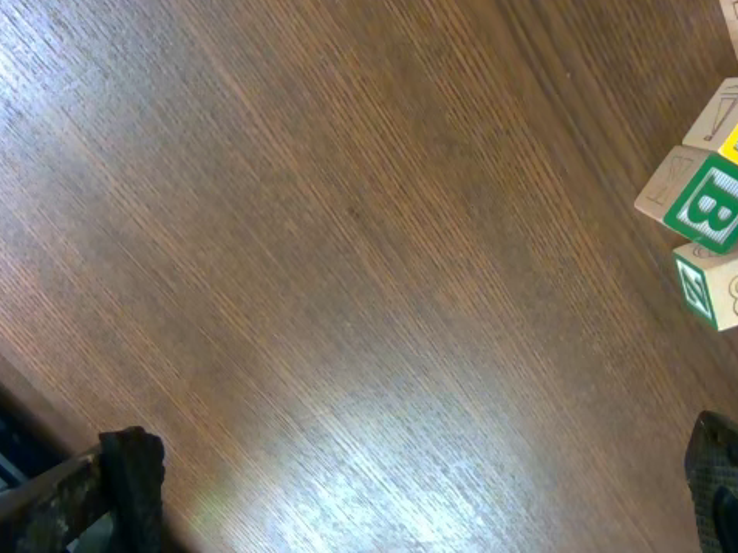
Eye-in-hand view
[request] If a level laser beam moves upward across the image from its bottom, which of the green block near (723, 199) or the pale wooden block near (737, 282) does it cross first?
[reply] the pale wooden block
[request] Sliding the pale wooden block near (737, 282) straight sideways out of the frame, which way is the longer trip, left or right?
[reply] left
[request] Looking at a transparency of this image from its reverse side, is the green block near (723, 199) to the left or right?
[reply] left
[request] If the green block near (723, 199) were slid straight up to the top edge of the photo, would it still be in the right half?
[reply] yes
